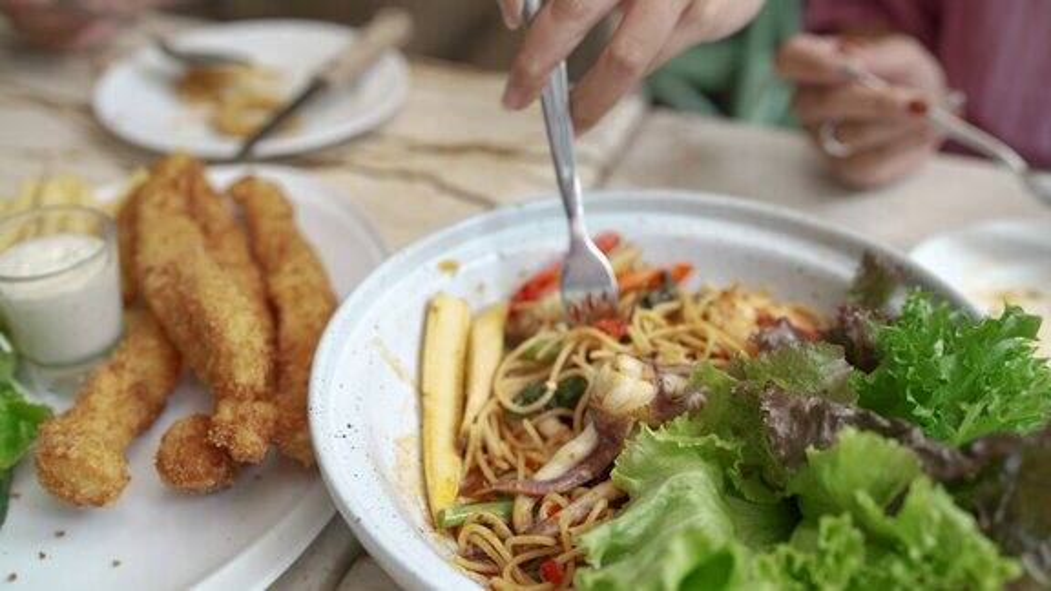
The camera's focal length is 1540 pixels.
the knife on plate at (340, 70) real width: 0.7 in.
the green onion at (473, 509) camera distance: 24.2 in.
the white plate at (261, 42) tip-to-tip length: 7.4 in.
